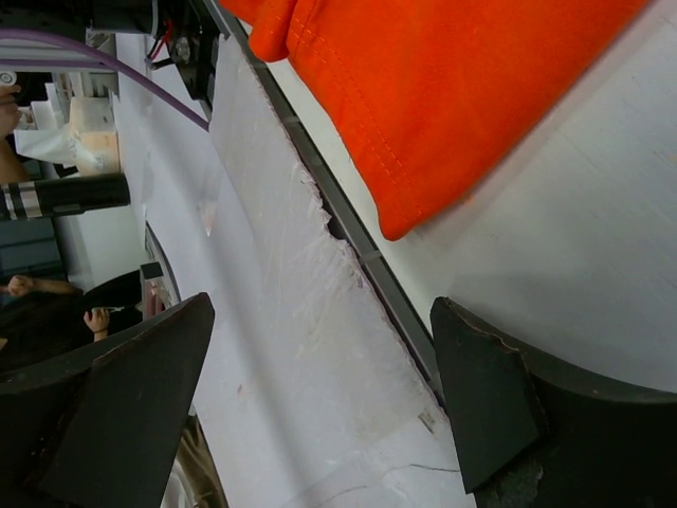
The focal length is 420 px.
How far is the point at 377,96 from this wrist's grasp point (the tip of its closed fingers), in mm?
79

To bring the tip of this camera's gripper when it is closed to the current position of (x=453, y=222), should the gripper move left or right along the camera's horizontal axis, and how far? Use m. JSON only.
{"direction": "right", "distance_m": 0.047}

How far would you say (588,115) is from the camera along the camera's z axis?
0.102 metres

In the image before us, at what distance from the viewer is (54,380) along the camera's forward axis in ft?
0.237

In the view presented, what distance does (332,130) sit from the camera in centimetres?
19.5

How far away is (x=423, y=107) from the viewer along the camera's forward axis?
13.6 cm

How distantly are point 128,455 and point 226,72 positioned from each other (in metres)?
0.253

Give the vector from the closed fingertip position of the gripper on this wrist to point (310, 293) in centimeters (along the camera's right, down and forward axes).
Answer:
(-1.0, 0.3, 9.7)

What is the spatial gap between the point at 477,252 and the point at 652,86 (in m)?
0.065

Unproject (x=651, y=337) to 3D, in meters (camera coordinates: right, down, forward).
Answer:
(0.077, 0.019, 0.101)

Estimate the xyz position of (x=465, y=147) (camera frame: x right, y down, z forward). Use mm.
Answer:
(38, -34, 124)

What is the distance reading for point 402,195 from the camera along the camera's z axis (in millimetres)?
145

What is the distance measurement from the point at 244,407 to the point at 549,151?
1.466ft

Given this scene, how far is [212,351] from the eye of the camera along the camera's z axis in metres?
0.546

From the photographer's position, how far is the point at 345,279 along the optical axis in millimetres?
204

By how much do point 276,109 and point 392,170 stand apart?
12.3 cm

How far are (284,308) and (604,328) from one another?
21.5 cm

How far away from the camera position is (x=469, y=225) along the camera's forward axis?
14.1 cm

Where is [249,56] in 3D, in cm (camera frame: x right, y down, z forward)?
(-5.5, -12.5, 25.3)

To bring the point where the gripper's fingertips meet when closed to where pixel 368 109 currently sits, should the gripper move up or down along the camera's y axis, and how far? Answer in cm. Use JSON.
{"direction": "up", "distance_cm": 7.3}

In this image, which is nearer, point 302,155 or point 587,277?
point 587,277

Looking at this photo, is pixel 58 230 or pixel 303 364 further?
pixel 58 230

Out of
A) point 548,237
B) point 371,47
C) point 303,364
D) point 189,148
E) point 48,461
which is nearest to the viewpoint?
point 48,461

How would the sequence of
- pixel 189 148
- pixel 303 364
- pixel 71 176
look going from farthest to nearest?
pixel 71 176
pixel 189 148
pixel 303 364

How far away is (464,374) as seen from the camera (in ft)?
0.371

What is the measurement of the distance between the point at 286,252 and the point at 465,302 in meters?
0.139

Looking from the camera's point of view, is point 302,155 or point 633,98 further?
point 302,155
